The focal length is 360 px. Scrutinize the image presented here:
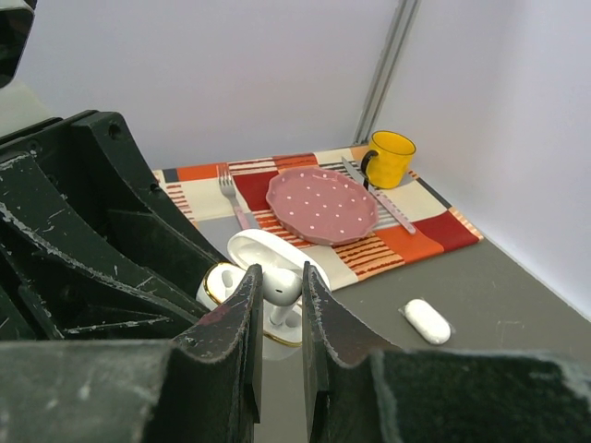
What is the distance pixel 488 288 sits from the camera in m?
0.58

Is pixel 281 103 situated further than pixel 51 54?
Yes

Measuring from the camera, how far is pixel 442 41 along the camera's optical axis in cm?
69.0

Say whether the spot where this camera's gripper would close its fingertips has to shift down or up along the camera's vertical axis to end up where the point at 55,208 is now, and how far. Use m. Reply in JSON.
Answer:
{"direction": "up", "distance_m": 0.026}

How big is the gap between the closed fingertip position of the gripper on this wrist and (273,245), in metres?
0.02

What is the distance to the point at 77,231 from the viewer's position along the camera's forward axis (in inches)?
5.49

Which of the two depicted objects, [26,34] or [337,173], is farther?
[337,173]

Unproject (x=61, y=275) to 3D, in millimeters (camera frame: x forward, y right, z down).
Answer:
(149, -97, 21)

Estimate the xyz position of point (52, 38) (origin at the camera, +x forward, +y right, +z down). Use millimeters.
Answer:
(450, -306, -234)

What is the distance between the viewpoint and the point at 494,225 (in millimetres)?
699

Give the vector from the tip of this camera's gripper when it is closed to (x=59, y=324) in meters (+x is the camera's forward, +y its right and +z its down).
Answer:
(0.003, -0.096, 0.022)

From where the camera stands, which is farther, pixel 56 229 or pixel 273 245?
pixel 273 245

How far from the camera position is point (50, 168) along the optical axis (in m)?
0.15

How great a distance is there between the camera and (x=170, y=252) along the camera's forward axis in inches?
7.08

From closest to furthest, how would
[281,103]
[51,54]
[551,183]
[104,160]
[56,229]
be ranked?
[56,229]
[104,160]
[51,54]
[551,183]
[281,103]

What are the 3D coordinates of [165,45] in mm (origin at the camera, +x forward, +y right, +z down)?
(527, -190, -263)

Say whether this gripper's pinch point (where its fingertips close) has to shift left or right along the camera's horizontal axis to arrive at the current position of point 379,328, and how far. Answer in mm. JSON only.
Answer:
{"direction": "right", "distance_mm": 116}

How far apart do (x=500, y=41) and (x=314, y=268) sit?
664mm

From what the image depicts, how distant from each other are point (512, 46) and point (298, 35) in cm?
35.9

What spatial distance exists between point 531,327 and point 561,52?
1.370ft

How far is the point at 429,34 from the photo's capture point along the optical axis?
708 millimetres

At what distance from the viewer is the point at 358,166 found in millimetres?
763

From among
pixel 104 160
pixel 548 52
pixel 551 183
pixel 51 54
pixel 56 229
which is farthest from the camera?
pixel 551 183

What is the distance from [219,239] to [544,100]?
561 millimetres

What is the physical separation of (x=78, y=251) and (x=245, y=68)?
557 mm

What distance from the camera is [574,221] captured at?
22.88 inches

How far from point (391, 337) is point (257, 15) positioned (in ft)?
1.72
